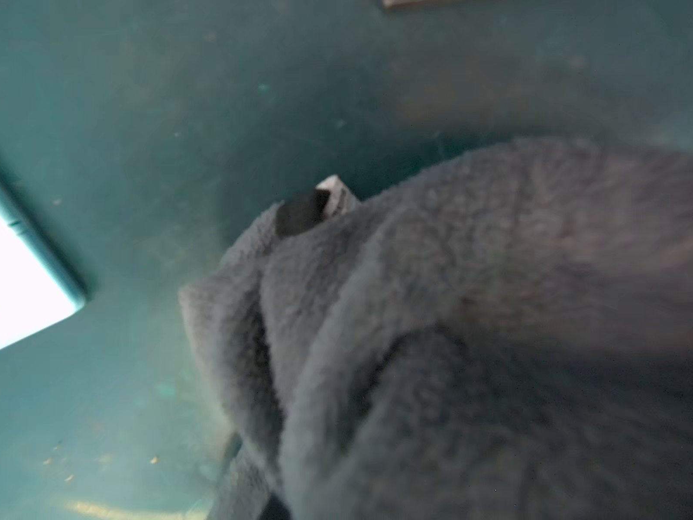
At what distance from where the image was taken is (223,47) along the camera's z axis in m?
0.066

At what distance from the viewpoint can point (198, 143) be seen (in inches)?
2.95

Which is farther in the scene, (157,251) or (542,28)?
(157,251)

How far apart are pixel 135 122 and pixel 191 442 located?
0.392 feet

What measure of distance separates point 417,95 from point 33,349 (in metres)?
0.162

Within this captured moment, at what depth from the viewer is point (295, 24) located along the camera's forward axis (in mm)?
64

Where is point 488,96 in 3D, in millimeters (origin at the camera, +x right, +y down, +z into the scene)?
(33, -35, 68)

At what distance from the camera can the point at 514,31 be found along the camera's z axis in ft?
0.207

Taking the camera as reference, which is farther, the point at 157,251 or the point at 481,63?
the point at 157,251

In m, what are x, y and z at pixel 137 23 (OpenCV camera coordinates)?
(-0.051, -0.053, 0.064)

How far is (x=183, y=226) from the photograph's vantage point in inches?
3.34

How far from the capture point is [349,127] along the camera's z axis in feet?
0.237

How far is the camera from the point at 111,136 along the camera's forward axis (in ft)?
0.246

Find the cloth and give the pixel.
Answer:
[496, 315]

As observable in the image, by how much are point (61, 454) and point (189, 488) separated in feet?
0.206

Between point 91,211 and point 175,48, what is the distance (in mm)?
53

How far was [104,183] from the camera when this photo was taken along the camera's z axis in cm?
8.0
